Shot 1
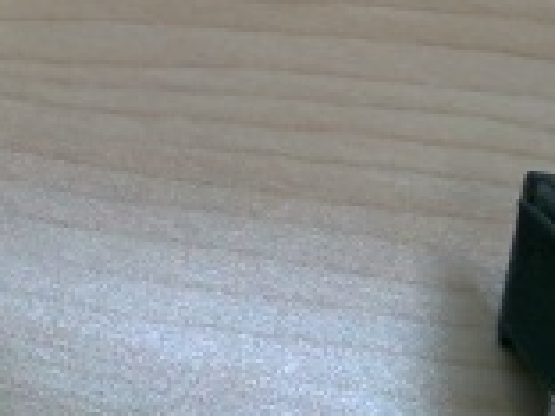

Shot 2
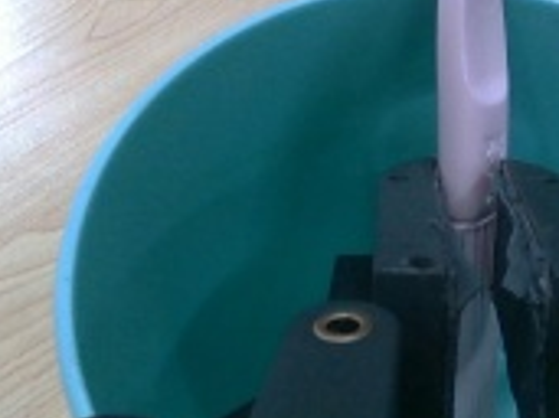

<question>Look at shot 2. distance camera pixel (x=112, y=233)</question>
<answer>About 7.6 centimeters.</answer>
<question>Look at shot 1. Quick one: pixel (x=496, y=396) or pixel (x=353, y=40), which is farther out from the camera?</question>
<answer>pixel (x=353, y=40)</answer>
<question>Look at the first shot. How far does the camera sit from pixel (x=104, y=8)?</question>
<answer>It's about 12.5 centimeters away.</answer>
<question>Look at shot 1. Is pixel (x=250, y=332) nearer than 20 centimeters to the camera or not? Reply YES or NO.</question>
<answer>YES.</answer>
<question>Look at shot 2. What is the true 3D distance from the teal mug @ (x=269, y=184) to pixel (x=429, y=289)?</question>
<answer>It comes to 3.1 centimeters.</answer>
